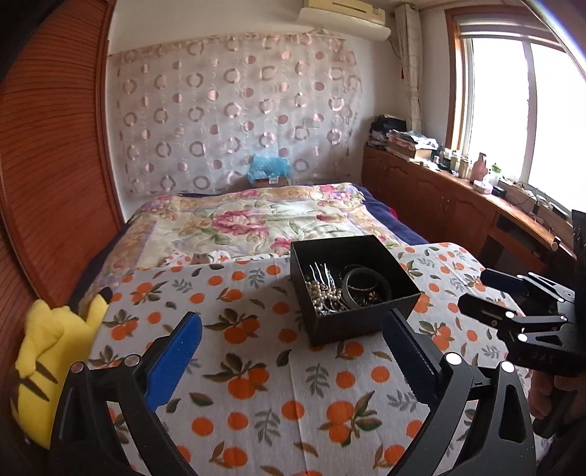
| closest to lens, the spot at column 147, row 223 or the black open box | the black open box |
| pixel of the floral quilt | column 256, row 220 |
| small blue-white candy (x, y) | not in frame |
